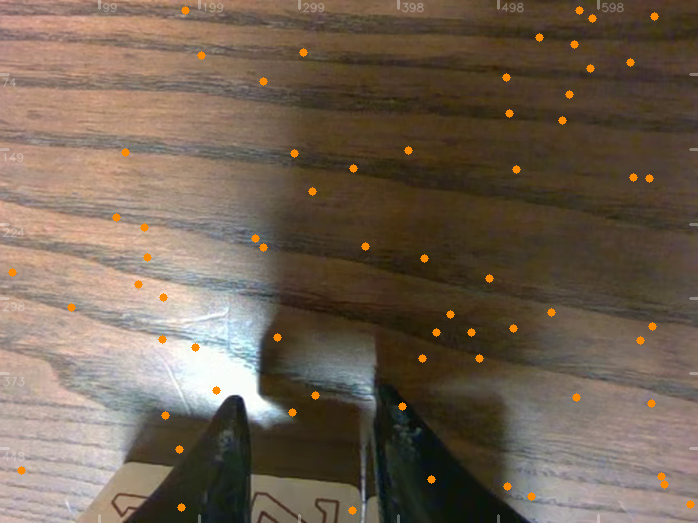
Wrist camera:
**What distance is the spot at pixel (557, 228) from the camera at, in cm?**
9.3 cm

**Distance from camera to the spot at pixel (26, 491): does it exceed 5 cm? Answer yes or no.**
yes

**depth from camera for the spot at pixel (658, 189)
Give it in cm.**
9.1 cm

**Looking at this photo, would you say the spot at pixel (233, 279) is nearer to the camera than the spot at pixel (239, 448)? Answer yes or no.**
no

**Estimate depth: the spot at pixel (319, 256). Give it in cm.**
9.7 cm

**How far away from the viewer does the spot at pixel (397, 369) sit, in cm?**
10.2 cm

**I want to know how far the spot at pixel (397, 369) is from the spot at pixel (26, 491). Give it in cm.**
10.4 cm

